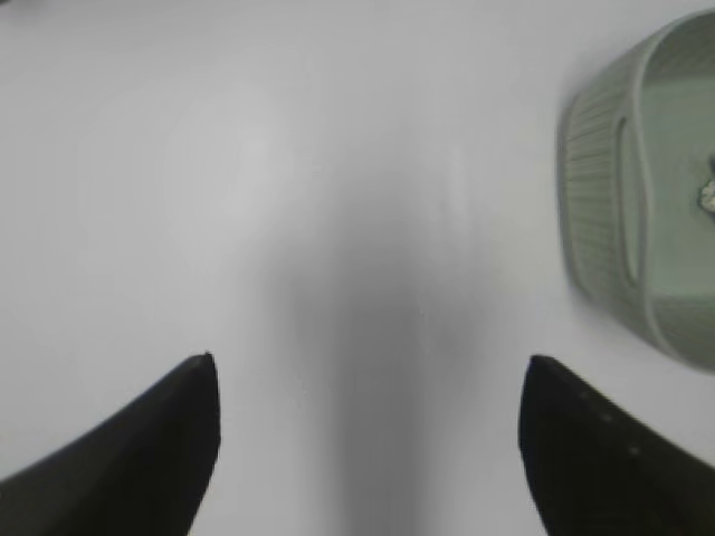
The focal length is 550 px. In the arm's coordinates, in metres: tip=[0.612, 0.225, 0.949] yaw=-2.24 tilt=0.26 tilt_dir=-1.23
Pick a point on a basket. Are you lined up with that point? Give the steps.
Basket: pixel (661, 259)
Spot straight below the gripper: (319, 268)
Gap right in the picture ~ 0.182 m
Gap up in the picture ~ 0.006 m
Picture right, in the arm's axes = (cos(yaw), sin(yaw)) = (cos(-2.24), sin(-2.24)) = (-0.620, -0.784)
Picture up, in the arm's axes = (-sin(yaw), cos(yaw)) = (0.784, -0.620)
Move = gap right * picture right + gap up * picture up = 0.182 * (-0.620, -0.784) + 0.006 * (0.784, -0.620) = (-0.108, -0.146) m
Target = tip + move = (0.612, 0.225) + (-0.108, -0.146) = (0.504, 0.079) m
Length of the move = sqrt((-0.108)**2 + (-0.146)**2) = 0.182 m
Lined up (within 0.02 m)? 0.182 >= 0.02, so no
